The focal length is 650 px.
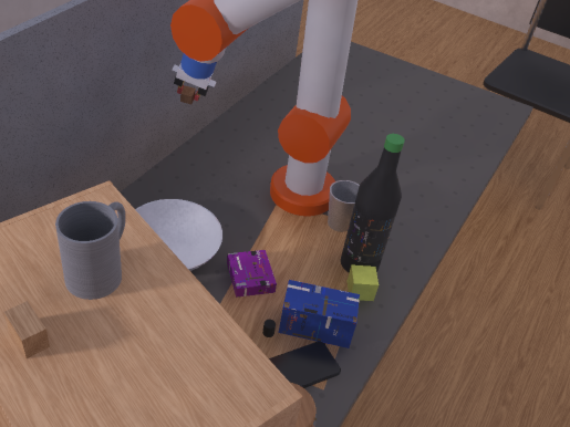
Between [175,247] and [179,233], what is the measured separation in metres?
0.037

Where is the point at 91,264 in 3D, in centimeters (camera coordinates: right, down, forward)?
(-22.1, 5.9, 72.9)

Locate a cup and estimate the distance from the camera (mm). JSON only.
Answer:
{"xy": [339, 208], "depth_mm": 1298}

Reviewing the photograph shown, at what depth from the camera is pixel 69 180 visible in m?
1.350

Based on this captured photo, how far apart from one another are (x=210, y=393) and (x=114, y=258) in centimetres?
19.2

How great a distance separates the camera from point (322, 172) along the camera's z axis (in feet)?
4.390

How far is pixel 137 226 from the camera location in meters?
0.869

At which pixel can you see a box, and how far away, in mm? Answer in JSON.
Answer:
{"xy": [319, 313], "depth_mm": 1092}

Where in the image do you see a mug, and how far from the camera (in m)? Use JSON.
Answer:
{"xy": [94, 258], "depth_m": 0.724}

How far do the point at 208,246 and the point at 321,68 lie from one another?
0.395 m

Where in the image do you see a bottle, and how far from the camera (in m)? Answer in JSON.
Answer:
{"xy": [374, 210], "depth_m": 1.147}

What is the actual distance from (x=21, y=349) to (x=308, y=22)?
730mm

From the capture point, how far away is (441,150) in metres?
1.600

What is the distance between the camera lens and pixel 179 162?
4.769 ft

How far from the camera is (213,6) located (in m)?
1.144

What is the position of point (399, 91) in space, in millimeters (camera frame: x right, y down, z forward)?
(306, -331, 1784)

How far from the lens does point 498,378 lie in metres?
2.203

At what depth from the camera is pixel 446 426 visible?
2.047 m
